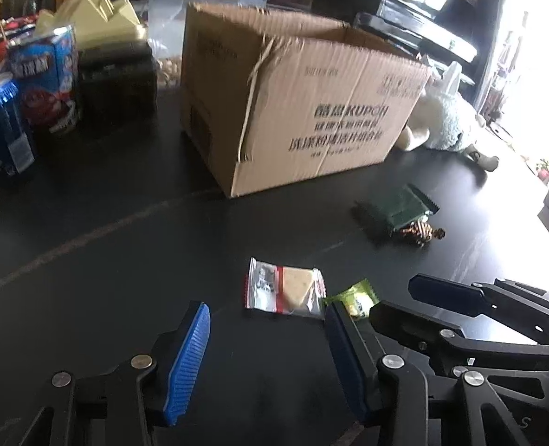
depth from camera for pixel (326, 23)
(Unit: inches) About 12 inches.
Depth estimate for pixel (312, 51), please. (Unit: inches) About 7 inches.
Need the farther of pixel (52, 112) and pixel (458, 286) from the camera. Pixel (52, 112).
